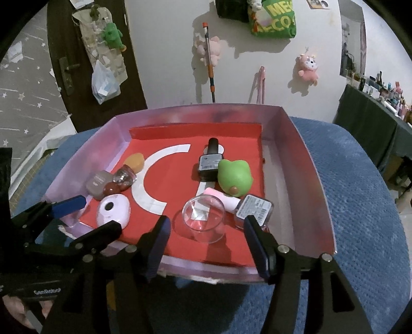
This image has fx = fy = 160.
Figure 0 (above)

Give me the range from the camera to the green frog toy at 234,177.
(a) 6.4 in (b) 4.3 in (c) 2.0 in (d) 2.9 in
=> a
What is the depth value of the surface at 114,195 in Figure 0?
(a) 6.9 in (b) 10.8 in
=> a
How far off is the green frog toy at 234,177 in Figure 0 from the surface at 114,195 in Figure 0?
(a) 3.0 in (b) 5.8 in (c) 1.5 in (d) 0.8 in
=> b
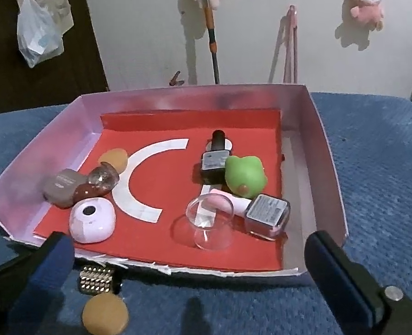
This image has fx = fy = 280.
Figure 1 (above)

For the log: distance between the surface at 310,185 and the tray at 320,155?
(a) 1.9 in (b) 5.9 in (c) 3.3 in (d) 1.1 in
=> a
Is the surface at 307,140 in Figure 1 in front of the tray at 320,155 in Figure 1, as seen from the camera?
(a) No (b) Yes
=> a
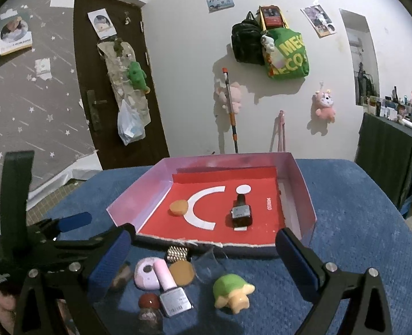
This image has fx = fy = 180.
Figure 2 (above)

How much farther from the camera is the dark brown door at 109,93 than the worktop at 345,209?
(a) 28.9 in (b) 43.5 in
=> a
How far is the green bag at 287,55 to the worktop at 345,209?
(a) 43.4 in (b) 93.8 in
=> a
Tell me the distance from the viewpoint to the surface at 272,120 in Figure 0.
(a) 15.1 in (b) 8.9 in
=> b
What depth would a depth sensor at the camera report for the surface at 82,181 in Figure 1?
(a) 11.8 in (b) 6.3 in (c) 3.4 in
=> a
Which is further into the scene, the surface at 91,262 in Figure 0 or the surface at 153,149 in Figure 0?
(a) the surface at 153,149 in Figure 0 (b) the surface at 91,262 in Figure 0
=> a
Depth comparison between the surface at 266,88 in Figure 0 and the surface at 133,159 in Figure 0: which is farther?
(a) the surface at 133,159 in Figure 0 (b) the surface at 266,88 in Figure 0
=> b
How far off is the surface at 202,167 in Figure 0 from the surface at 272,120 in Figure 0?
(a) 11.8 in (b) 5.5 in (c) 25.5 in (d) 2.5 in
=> b
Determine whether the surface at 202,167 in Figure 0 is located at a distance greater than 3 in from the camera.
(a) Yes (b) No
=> a
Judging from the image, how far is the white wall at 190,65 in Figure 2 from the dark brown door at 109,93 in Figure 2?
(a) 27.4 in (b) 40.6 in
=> a
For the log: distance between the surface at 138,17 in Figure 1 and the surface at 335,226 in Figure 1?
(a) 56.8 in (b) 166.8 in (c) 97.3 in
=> a
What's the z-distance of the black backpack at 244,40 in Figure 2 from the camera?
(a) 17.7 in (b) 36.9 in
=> b
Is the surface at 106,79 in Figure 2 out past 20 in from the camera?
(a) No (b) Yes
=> b
